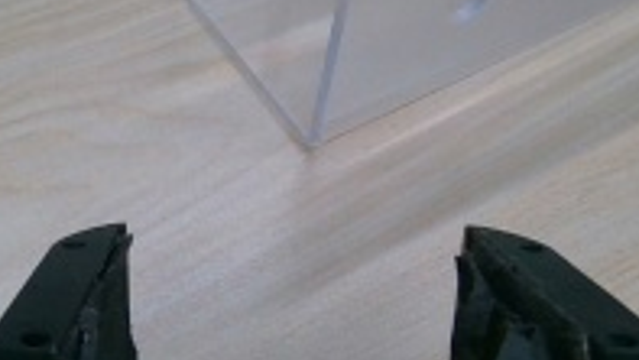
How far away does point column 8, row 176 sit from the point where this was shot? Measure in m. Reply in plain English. Around 0.161 m.
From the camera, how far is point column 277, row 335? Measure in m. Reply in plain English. Roughly 0.149 m from the viewpoint.
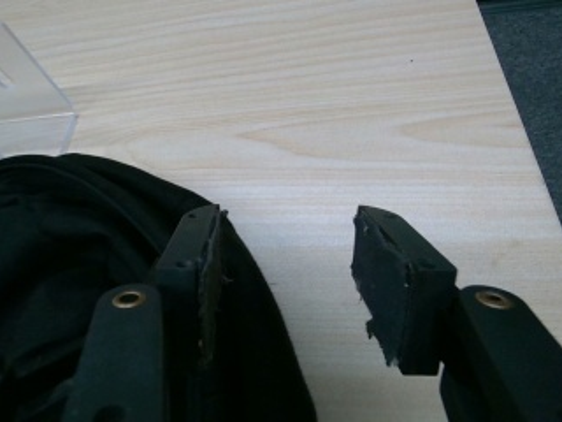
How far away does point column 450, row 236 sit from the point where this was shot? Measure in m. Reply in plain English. Around 0.172 m.
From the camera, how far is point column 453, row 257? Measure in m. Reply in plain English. Roughly 0.167 m from the viewpoint.
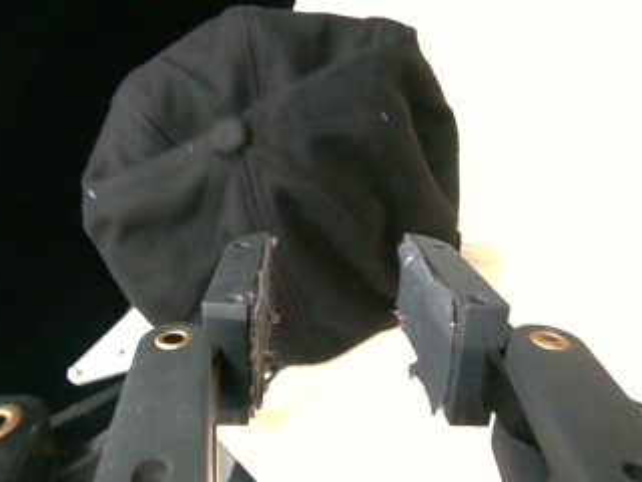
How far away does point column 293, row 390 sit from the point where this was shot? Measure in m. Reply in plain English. Around 0.441 m.
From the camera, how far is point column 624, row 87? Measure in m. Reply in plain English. Roughly 0.344 m from the viewpoint.
